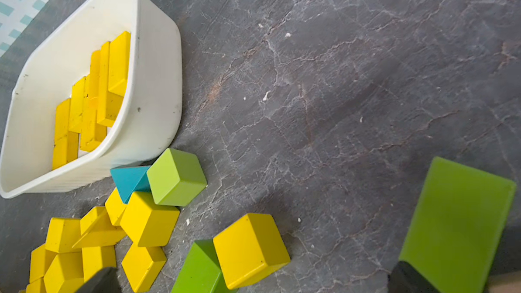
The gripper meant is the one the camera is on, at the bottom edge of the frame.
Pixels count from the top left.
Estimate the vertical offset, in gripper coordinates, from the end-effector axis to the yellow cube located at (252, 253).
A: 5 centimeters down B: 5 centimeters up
A: 5 centimeters down
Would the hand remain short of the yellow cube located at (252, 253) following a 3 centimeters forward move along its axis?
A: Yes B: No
A: Yes
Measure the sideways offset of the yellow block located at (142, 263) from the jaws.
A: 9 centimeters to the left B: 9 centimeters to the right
A: 9 centimeters to the left
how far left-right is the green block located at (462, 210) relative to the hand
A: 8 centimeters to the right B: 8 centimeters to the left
A: 8 centimeters to the right
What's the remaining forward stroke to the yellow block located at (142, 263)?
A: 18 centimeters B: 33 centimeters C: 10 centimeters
C: 10 centimeters
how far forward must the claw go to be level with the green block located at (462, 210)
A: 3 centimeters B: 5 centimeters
A: 3 centimeters
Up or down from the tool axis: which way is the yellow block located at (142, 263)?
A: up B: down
B: down
